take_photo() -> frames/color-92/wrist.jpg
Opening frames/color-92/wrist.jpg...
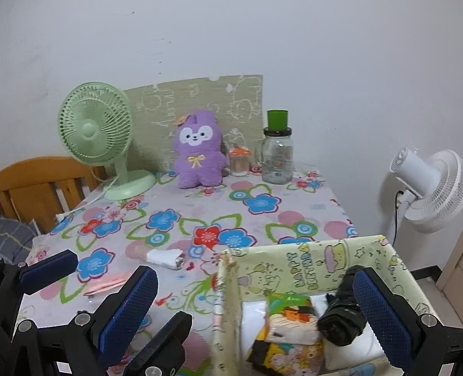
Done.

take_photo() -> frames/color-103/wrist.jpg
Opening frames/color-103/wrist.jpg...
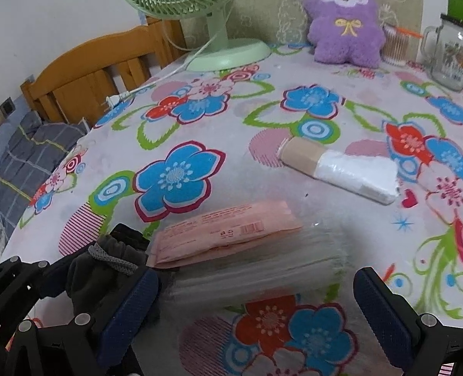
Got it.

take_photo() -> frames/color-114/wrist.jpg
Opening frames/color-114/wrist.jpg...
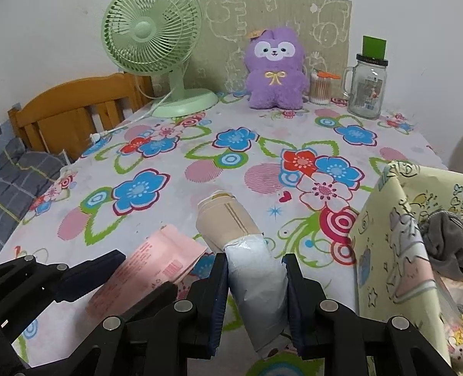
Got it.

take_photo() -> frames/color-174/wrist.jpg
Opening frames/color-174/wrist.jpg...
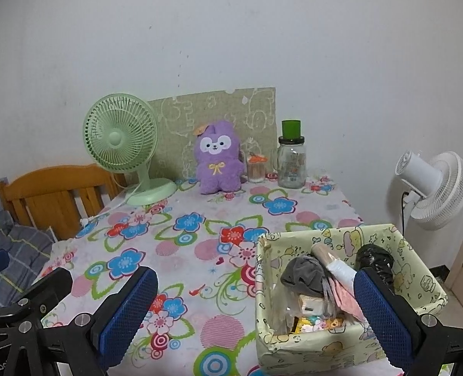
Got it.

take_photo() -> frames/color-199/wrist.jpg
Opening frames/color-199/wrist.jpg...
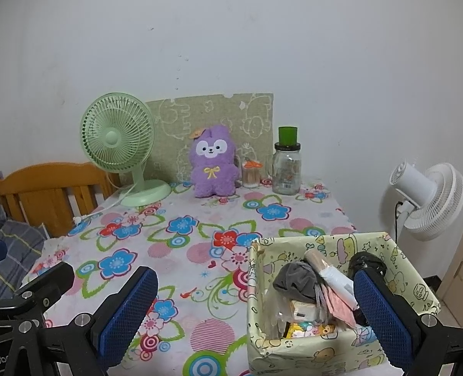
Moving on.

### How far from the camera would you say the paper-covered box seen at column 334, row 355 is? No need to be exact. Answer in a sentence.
Looking through the camera, the paper-covered box seen at column 334, row 355 is about 15 centimetres away.

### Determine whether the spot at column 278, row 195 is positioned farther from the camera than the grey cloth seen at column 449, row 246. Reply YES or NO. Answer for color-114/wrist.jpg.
YES

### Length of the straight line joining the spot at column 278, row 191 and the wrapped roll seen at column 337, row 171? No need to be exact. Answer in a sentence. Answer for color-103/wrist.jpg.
The real-world distance between the spot at column 278, row 191 and the wrapped roll seen at column 337, row 171 is approximately 5 centimetres.

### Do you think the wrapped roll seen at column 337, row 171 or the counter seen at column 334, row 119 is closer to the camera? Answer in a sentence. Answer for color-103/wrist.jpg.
For the wrapped roll seen at column 337, row 171 versus the counter seen at column 334, row 119, closer to the camera is the wrapped roll.

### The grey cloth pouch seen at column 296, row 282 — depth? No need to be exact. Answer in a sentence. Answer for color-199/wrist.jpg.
The distance from the camera to the grey cloth pouch seen at column 296, row 282 comes out to 24 centimetres.

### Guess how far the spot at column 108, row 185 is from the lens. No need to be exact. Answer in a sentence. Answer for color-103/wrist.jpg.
Measured from the camera, the spot at column 108, row 185 is 22 centimetres away.

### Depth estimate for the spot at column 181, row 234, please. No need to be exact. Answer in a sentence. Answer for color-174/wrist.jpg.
The scene depth at the spot at column 181, row 234 is 50 centimetres.

